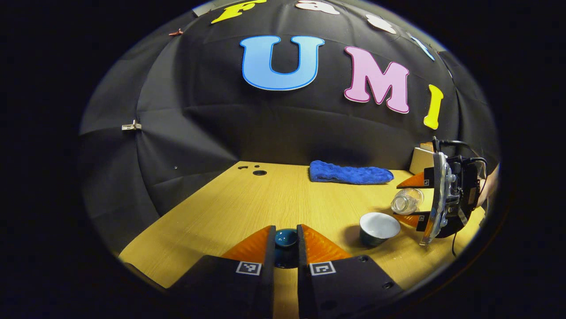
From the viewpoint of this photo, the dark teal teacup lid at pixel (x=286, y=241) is 0.103 m away.
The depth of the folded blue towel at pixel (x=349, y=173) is 0.533 m.
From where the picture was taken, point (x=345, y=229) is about 0.234 m away.
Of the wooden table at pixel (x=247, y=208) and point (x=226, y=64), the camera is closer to the wooden table at pixel (x=247, y=208).
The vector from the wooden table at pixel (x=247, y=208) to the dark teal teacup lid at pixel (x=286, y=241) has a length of 0.222 m.
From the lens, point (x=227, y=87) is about 0.459 m away.
